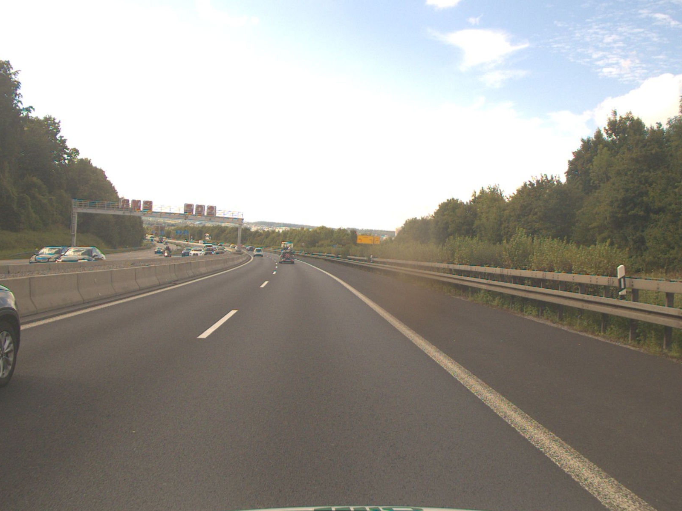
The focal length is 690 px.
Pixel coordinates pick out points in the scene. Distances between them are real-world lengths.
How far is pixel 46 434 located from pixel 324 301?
16.1m

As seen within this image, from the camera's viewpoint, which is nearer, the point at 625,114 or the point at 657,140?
the point at 657,140

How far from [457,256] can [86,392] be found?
23.1 meters

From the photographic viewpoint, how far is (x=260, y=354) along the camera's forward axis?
1036cm

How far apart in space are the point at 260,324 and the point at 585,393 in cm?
809

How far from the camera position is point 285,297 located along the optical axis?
23.7 metres

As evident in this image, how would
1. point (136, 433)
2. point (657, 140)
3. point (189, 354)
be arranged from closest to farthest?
point (136, 433), point (189, 354), point (657, 140)

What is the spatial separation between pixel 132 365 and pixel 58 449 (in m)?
4.04

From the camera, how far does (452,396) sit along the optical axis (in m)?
7.56

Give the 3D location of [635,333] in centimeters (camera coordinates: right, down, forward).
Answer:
(585, 149, 1378)

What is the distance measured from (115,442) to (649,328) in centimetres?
1080

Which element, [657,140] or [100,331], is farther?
[657,140]

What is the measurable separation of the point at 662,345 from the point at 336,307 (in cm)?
905

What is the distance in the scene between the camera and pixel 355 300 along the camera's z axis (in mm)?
22234

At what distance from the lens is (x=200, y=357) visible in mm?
10113

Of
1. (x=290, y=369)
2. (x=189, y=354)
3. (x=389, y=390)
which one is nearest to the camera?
(x=389, y=390)

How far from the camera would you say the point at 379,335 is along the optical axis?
1306cm

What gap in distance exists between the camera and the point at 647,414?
680 centimetres

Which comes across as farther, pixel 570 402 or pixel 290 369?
pixel 290 369

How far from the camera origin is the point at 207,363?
946cm

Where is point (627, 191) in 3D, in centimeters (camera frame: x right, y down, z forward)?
(2237, -478, 5410)

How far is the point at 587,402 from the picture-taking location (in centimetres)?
729

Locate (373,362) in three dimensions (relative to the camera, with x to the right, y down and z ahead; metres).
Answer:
(0.45, 1.44, 9.75)
